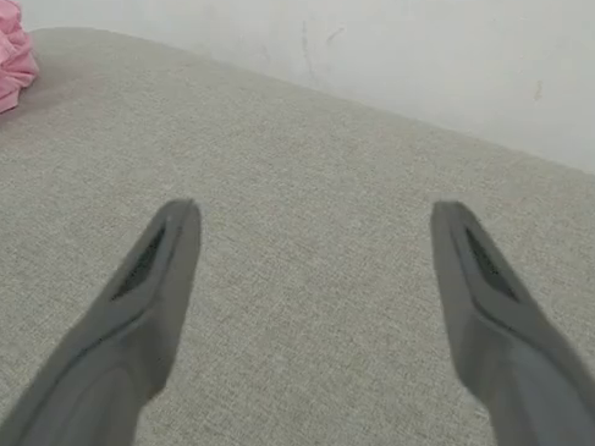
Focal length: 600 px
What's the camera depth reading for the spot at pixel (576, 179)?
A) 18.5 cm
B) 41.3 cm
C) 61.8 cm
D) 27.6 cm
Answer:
B
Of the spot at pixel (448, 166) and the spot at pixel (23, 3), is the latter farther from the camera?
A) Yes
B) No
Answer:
A
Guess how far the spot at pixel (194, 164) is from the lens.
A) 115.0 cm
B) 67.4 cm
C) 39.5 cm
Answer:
C
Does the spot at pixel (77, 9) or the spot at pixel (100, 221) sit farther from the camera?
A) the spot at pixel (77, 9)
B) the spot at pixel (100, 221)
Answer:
A
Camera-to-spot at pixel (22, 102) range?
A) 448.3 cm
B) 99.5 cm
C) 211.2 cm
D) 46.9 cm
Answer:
D
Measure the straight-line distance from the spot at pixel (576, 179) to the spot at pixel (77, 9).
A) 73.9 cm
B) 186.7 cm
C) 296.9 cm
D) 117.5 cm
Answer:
A
